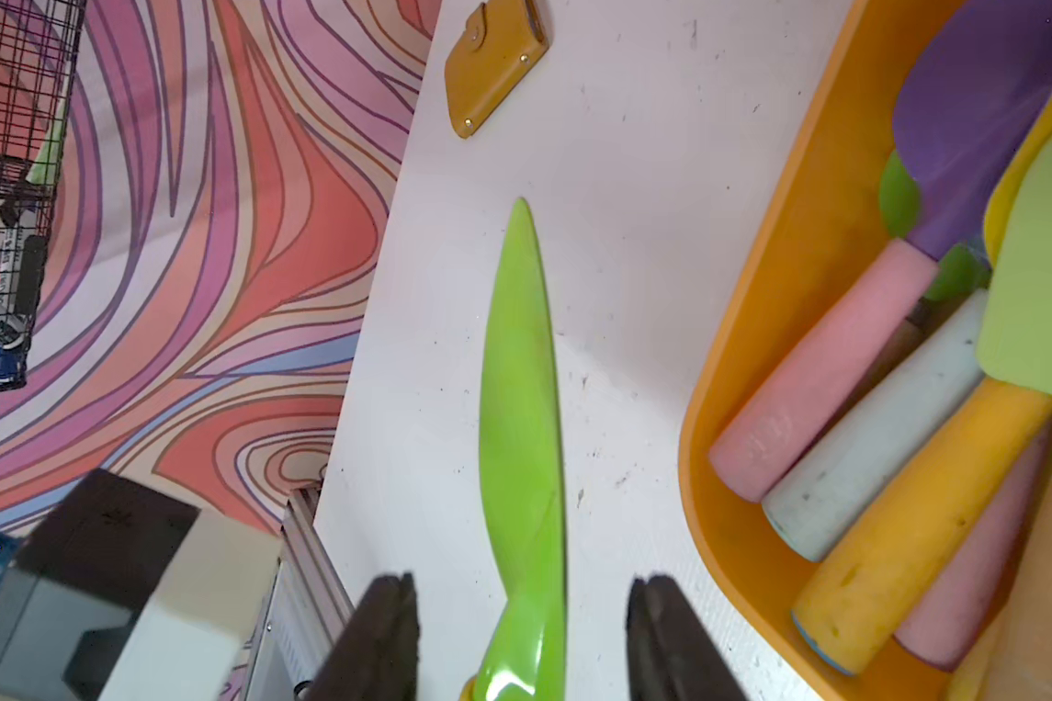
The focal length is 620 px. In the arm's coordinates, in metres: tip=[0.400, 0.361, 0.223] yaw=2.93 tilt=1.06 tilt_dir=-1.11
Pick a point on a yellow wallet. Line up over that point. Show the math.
Yellow wallet: at (499, 54)
Going straight down, the gripper lands at: (900, 539)
Gap right in the image ≈ -0.248 m
Gap up in the image ≈ 0.299 m
Image right, in the arm's axes = (cos(yaw), sin(yaw)) = (cos(2.93), sin(2.93)) = (-0.978, 0.210)
Image up, in the arm's axes = (-sin(yaw), cos(yaw)) = (-0.210, -0.978)
Move = gap right × image right + gap up × image up = -0.248 × (-0.978, 0.210) + 0.299 × (-0.210, -0.978) = (0.180, -0.345) m
New position = tip + move = (0.400, 0.361) + (0.180, -0.345) = (0.580, 0.016) m
Distance to move = √(0.180² + (-0.345)²) = 0.389 m
Lined up before moving (within 0.02 m)? 0.389 ≥ 0.02, so no
